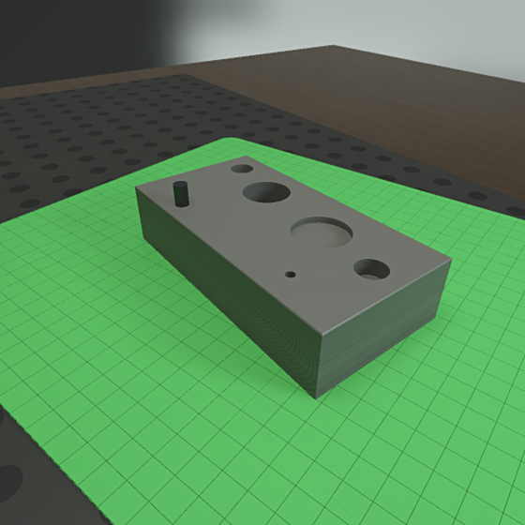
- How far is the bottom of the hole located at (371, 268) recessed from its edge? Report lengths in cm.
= 1.0
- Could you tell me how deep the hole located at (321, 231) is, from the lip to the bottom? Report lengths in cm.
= 0.4
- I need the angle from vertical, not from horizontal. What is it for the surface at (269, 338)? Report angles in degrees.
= 0
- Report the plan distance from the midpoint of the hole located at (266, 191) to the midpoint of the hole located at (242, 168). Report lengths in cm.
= 4.2
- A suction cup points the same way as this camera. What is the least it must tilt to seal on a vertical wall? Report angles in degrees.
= 35
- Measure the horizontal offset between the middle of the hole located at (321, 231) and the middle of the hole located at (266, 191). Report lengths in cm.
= 5.9
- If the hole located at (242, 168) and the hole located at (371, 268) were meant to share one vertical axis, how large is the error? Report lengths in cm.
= 14.2
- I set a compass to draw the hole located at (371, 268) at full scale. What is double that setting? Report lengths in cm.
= 1.8
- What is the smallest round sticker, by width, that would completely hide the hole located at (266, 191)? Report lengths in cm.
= 3.2
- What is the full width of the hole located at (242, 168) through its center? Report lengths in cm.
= 1.6
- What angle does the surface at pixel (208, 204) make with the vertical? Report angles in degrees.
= 90
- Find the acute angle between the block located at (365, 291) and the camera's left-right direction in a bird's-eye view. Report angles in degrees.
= 52
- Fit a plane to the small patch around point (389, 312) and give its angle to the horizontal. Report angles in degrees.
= 90
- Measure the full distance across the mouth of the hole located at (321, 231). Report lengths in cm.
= 3.5
